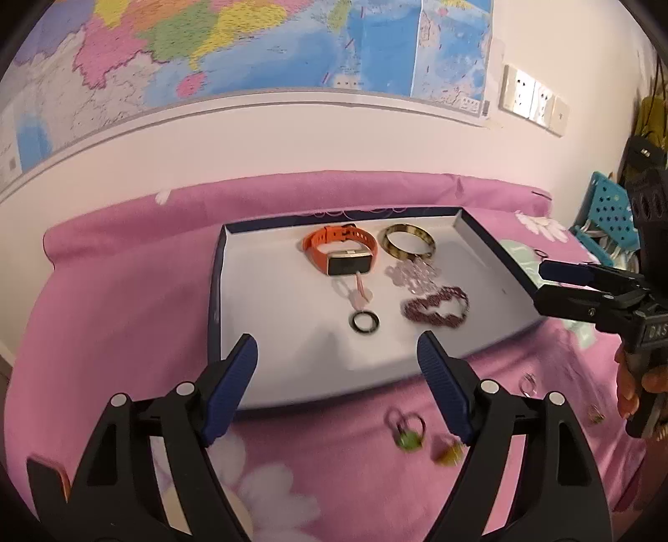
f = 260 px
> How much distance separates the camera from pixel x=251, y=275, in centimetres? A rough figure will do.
23 centimetres, roughly.
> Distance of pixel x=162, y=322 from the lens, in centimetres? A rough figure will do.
Pixel x=162, y=322 sits about 18 centimetres away.
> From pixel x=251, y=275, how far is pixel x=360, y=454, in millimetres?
176 millimetres
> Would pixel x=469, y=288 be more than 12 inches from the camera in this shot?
no
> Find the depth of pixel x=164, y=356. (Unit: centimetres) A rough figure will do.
About 16 centimetres from the camera.
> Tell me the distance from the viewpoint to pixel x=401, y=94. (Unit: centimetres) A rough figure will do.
27 centimetres or so.
